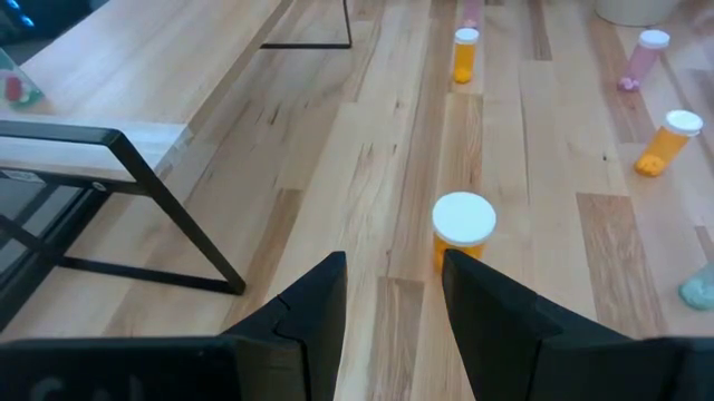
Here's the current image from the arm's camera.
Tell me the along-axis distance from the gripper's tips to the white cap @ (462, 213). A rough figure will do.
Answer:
It's 15 cm.
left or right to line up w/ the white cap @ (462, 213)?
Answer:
For the white cap @ (462, 213), it's right.
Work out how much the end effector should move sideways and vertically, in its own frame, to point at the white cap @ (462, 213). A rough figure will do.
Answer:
It's 6 cm right and 4 cm down in the gripper's frame.
